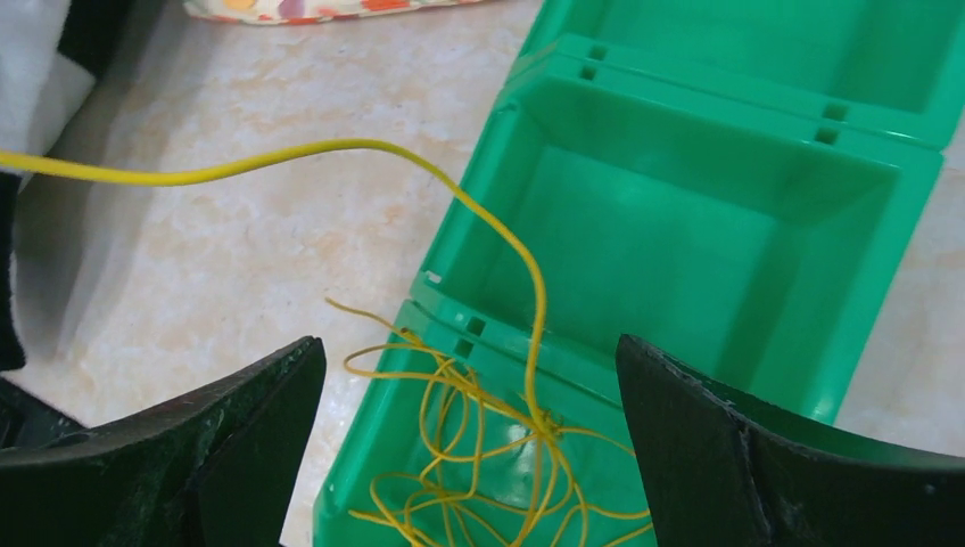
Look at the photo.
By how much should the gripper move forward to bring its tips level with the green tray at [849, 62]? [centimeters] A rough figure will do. roughly 15 cm
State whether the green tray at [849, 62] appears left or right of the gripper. right
